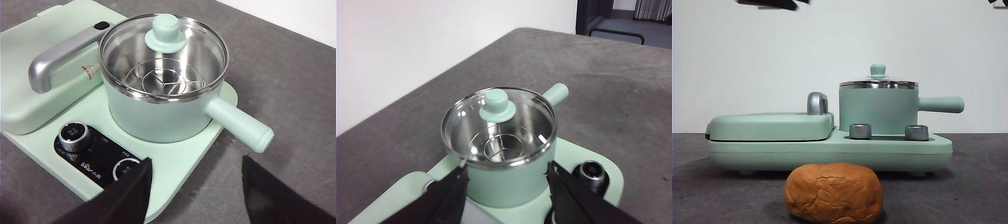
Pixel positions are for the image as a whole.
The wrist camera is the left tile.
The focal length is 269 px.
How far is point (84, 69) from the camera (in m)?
0.367
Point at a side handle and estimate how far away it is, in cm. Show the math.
Location: (239, 123)
Endpoints: (212, 100), (268, 144)
Size in pixels = sqrt((268 - 212)**2 + (144 - 100)**2) = 71 px
True size ~ 8.2 cm
Distance = focal length * true size / size in pixels = 269 * 8.2 / 71 = 31.1 cm
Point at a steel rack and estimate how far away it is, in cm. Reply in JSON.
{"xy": [165, 78], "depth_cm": 37.5}
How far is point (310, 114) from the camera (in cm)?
48.1
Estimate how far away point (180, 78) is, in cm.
37.4
